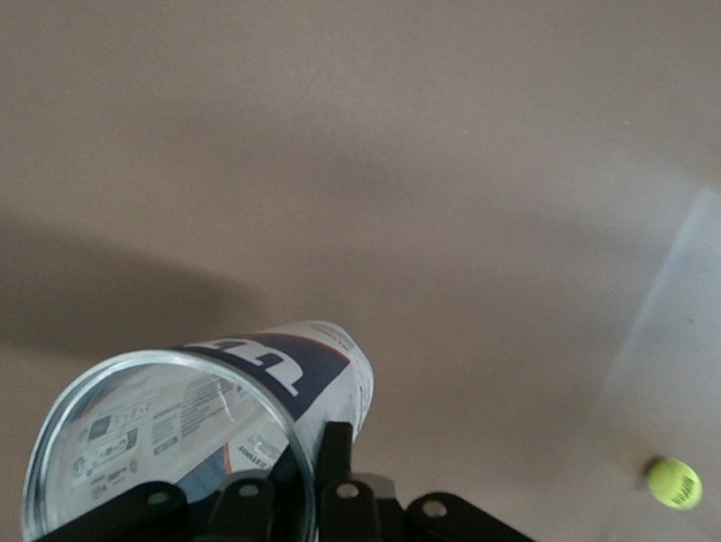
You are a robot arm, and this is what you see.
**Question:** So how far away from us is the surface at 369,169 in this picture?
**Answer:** About 15.2 inches

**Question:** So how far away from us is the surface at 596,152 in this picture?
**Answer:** About 19.7 inches

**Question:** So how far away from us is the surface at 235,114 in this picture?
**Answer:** About 12.8 inches

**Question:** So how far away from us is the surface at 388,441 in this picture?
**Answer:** About 20.2 inches

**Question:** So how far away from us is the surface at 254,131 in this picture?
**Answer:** About 13.2 inches

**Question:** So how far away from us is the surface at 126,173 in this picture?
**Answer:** About 12.1 inches

